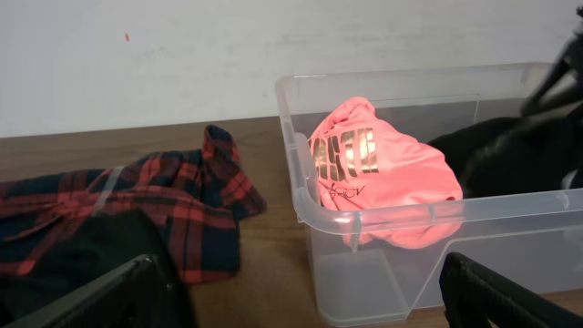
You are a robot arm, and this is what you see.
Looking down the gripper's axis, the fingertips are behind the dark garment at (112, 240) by 13 centimeters.
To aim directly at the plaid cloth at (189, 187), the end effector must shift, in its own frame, down.
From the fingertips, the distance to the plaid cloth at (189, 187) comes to 27 centimeters.
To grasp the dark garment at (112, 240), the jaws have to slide left.
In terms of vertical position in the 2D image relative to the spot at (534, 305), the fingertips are further up.
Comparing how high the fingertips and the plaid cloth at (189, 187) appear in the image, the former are lower.
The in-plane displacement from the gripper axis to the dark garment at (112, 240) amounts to 15 centimeters to the left and 10 centimeters down.
